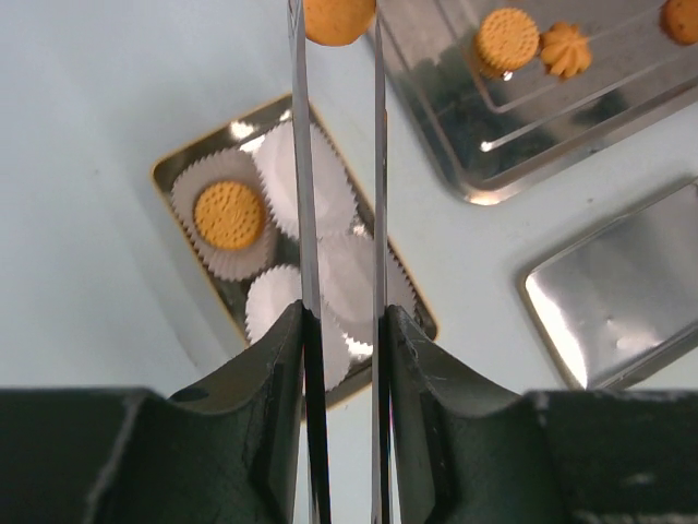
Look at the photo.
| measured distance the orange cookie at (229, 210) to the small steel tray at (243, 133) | 5.4 centimetres |
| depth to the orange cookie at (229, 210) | 30.2 centimetres |
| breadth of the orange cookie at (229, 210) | 4.9 centimetres |
